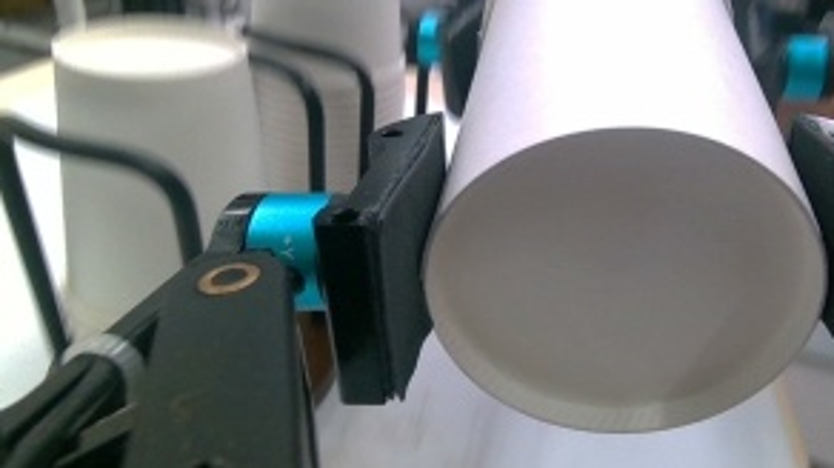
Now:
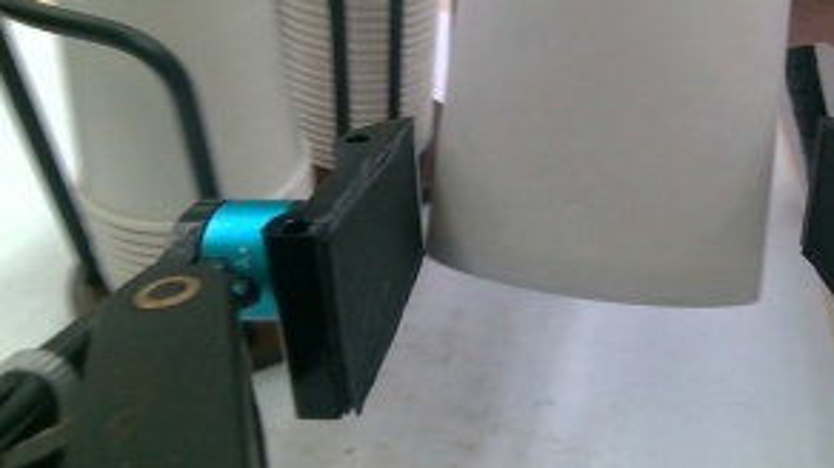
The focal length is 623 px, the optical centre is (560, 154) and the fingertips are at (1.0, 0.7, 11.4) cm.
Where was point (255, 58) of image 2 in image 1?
[243, 170]
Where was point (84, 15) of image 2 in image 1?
[98, 143]
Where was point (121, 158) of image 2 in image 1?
[111, 266]
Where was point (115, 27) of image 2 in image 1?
[125, 152]
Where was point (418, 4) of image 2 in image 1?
[387, 109]
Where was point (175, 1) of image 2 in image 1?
[171, 124]
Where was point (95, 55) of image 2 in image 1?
[97, 174]
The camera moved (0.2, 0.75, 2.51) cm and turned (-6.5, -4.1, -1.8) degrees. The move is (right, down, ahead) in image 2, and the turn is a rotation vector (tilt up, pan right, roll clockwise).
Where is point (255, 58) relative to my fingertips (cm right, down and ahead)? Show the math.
Match in image 1: (243, 170)
Lens distortion: small
Corrected for the turn = (243, 170) rotated by (6.5, 4.1, 1.8) degrees = (297, 91)
Disparity in x = 297 − 255 = 42 px
Pixels from centre = 297 − 560 = -263 px
Depth = (focal length × move right − pixels from centre × move ahead) ÷ disparity = (623 × 0.2 − (-263) × 2.51) ÷ 42 = (124.6 − (-660.13)) ÷ 42 = 784.73 ÷ 42 = 18.7 cm
Right of the camera = (x − centre x) × depth ÷ focal length = (255 − 560) × 18.7 ÷ 623 = -9.2 cm
Down from the camera = (y − centre y) × depth ÷ focal length = (58 − 154) × 18.7 ÷ 623 = -2.9 cm
From the fingertips = (right, down, depth) − fingertips = (-9.2, -2.9, 18.7) − (1.0, 0.7, 11.4) = (-10.2, -3.6, 7.3) cm
Between the fingers? no
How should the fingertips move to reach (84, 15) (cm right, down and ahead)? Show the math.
Match in image 1: (98, 143)
Lens distortion: small
Corrected for the turn = (98, 143) rotated by (6.5, 4.1, 1.8) degrees = (161, 61)
Disparity in x = 161 − 84 = 77 px
Pixels from centre = 161 − 560 = -399 px
Depth = (focal length × move right − pixels from centre × move ahead) ÷ disparity = (623 × 0.2 − (-399) × 2.51) ÷ 77 = (124.6 − (-1001.49)) ÷ 77 = 1126.09 ÷ 77 = 14.6 cm
Right of the camera = (x − centre x) × depth ÷ focal length = (84 − 560) × 14.6 ÷ 623 = -11.2 cm
Down from the camera = (y − centre y) × depth ÷ focal length = (15 − 154) × 14.6 ÷ 623 = -3.3 cm
From the fingertips = (right, down, depth) − fingertips = (-11.2, -3.3, 14.6) − (1.0, 0.7, 11.4) = (-12.2, -4.0, 3.2) cm
Between the fingers? no
